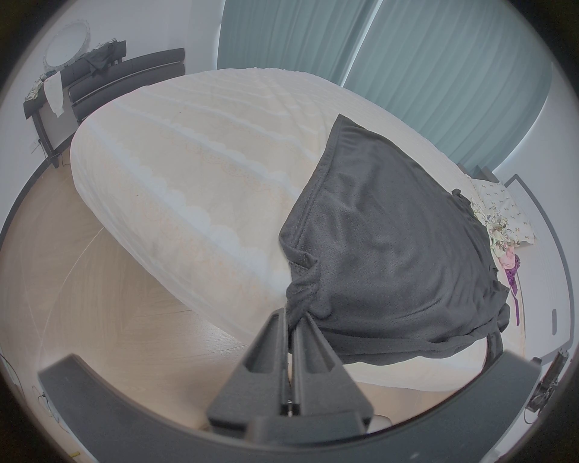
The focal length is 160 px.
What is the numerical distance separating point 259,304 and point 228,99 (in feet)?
1.169

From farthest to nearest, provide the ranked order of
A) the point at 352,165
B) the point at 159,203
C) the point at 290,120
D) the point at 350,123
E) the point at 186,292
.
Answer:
the point at 350,123 → the point at 290,120 → the point at 352,165 → the point at 186,292 → the point at 159,203

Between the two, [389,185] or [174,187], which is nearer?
[174,187]

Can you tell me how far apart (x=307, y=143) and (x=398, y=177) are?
0.154m

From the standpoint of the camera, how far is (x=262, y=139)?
182 mm

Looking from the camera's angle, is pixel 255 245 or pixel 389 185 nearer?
pixel 255 245

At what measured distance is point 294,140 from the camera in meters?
0.199

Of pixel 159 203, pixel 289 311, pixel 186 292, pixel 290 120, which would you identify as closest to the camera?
pixel 289 311

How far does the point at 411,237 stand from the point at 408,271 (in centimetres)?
4.8

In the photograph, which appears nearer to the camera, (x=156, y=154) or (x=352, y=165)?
(x=156, y=154)

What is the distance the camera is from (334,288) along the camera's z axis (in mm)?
110

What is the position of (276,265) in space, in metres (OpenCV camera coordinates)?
(-0.009, 0.024, 0.110)

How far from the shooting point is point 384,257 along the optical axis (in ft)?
0.450

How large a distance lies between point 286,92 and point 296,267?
45.5cm

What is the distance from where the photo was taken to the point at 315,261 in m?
0.110

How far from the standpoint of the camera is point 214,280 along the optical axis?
0.106 meters

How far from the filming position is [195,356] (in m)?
0.353

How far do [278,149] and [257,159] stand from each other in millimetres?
35

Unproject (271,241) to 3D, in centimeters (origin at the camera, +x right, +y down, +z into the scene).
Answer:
(-1.3, 0.8, 11.7)

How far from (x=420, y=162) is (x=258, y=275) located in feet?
1.816

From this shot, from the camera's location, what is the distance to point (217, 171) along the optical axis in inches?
5.39

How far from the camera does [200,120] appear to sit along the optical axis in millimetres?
178

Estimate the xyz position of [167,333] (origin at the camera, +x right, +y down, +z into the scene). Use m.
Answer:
(-0.381, 0.320, 0.359)
